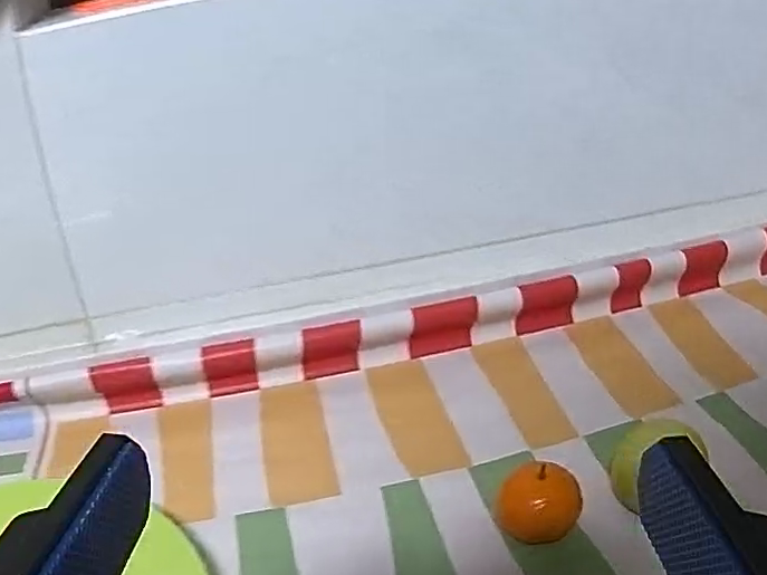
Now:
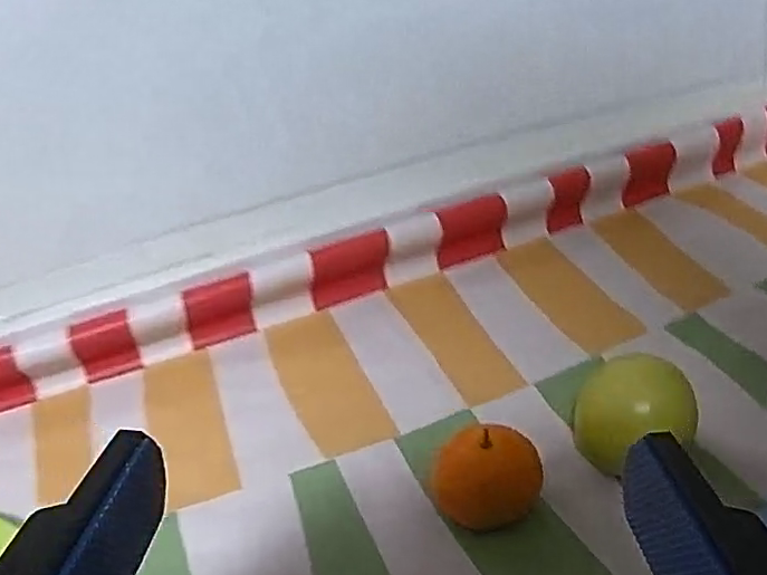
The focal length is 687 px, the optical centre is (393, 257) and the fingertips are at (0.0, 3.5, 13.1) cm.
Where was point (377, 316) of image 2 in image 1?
[461, 368]
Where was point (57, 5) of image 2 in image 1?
[224, 81]
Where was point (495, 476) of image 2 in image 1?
[545, 502]
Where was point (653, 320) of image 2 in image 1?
[688, 395]
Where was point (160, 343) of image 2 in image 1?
[277, 370]
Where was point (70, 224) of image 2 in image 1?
[213, 263]
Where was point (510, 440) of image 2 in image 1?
[560, 475]
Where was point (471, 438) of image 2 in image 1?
[530, 471]
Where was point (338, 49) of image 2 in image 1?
[454, 142]
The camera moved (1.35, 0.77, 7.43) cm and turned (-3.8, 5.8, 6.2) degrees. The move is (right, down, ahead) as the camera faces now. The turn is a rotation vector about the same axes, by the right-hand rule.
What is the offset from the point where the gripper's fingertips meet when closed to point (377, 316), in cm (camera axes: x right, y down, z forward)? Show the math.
Match in image 1: (461, 368)
Lens distortion: small
With the camera's turn undone = (461, 368) rotated by (3.8, -5.8, -6.2) degrees = (400, 317)
Shift in x = 400 - 377 = 23 px
Pixels from centre = 400 - 393 = 7 px
Depth = (focal length · move right - pixels from centre · move ahead) / shift = (687 · 1.35 - 7 · 7.43) / 23 = (927.45 - 52.01) / 23 = 875.44 / 23 = 38.1 cm
Right of the camera = (x - centre x) · depth / focal length = (377 - 393) · 38.1 / 687 = -0.9 cm
Down from the camera = (y - centre y) · depth / focal length = (316 - 257) · 38.1 / 687 = 3.3 cm
From the fingertips = (right, down, depth) - fingertips = (-0.9, 3.3, 38.1) - (0.0, 3.5, 13.1) = (-0.9, -0.2, 25.0) cm
Between the fingers? no
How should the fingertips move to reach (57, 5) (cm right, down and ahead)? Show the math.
Match in image 1: (224, 81)
Lens distortion: too large to triangulate
Estimated depth ≈ 28.1 cm
Right of the camera ≈ -15.9 cm
Down from the camera ≈ -11.9 cm
From the fingertips = (right, down, depth) - fingertips = (-15.9, -11.9, 28.1) - (0.0, 3.5, 13.1) = (-15.9, -15.4, 15.0) cm
Between the fingers? no
